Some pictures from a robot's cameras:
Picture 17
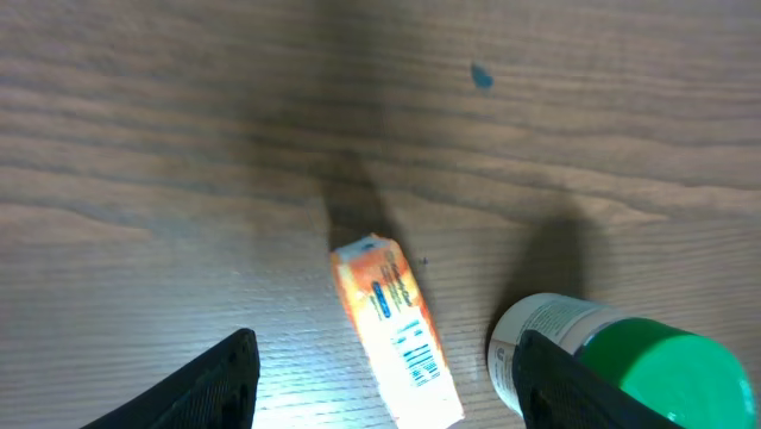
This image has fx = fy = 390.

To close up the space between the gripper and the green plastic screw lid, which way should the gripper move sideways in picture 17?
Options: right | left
right
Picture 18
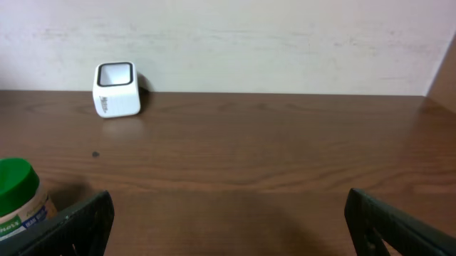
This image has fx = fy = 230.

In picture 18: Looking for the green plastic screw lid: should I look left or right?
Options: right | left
left
